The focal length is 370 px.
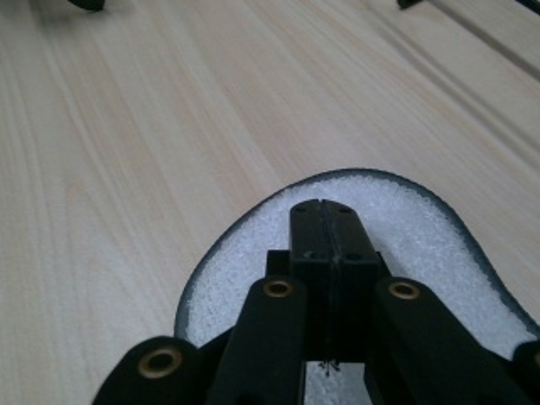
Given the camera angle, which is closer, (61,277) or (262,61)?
(61,277)

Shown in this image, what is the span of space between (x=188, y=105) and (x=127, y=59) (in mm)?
52

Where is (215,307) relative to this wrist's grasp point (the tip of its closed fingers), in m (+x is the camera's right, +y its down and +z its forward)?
(-0.028, 0.023, -0.010)

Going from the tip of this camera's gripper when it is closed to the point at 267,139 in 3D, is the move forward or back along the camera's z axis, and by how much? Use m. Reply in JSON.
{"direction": "forward", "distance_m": 0.046}

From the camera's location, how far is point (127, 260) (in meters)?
0.14

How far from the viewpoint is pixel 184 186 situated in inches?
6.03

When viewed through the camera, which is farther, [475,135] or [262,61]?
[262,61]

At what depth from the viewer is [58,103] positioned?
188mm

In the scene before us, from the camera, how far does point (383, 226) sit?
0.11 m

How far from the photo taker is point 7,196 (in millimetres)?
164

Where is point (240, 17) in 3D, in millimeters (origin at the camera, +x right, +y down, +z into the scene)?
(-16, -100, 198)

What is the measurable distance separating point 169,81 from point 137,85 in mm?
17

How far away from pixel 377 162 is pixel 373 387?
0.09 meters

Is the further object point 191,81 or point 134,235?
point 191,81

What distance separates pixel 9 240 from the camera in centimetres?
15.3

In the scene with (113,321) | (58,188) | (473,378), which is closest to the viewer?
(473,378)

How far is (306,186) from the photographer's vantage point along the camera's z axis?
0.13 m

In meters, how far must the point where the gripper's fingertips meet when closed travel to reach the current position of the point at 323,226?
0.02

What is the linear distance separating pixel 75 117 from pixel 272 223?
124mm

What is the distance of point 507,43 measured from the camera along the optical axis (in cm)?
16.4

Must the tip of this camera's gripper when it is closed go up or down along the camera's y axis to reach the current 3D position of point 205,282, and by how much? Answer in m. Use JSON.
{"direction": "down", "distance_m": 0.017}

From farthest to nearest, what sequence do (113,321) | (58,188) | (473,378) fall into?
(58,188)
(113,321)
(473,378)

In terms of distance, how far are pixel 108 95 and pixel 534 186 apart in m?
0.19

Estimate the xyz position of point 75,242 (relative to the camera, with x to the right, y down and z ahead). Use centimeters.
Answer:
(-7.8, 1.6, 14.8)

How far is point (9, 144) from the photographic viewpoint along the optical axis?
0.18 meters

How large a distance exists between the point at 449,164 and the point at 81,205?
0.15 metres

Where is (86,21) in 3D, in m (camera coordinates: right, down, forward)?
(-0.107, -0.106, 0.217)
